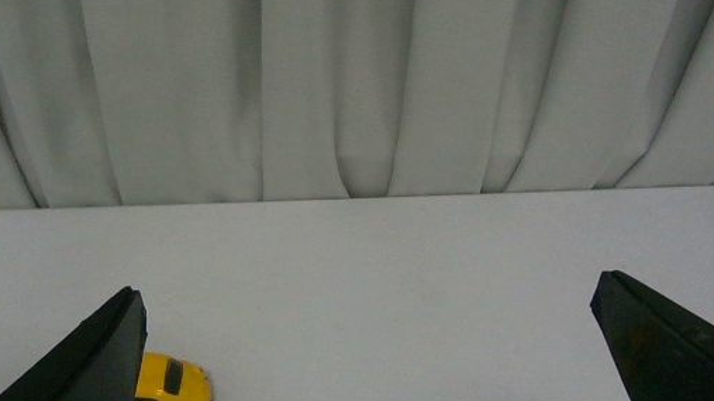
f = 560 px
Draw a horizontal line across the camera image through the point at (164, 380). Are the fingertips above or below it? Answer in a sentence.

The fingertips appear above the point at (164, 380) in the camera image.

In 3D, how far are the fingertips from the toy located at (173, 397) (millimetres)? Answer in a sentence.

The distance separating the toy located at (173, 397) from the fingertips is 285 millimetres.

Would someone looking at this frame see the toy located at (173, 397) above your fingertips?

No.

